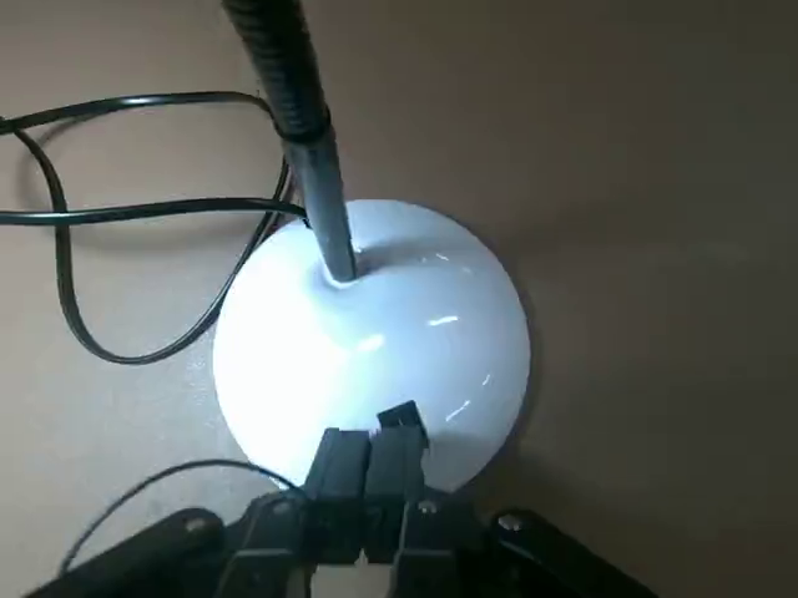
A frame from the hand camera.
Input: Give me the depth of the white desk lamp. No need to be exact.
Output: approximately 21cm
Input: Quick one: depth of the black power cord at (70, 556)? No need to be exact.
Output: approximately 20cm
